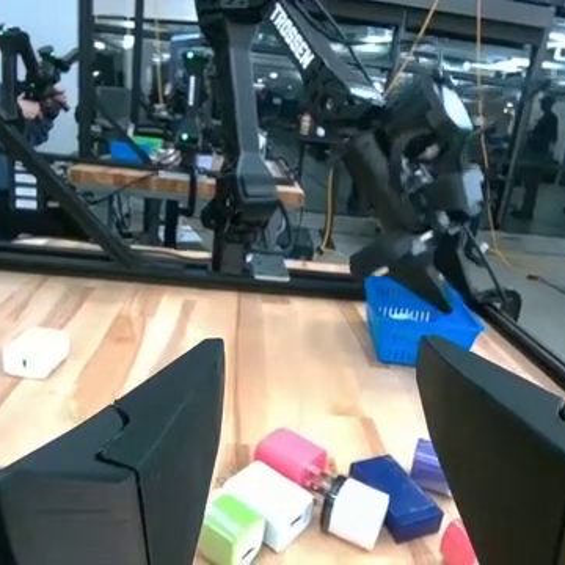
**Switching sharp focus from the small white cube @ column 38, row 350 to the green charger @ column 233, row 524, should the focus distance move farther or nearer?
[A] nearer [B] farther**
A

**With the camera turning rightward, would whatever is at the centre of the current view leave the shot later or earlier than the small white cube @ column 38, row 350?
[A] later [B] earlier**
A

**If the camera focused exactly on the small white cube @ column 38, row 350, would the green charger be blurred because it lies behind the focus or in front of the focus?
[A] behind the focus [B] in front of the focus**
B

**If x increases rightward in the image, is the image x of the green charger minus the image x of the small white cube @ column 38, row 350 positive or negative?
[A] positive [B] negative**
A

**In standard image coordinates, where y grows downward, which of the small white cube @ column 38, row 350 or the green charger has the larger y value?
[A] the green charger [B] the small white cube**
A

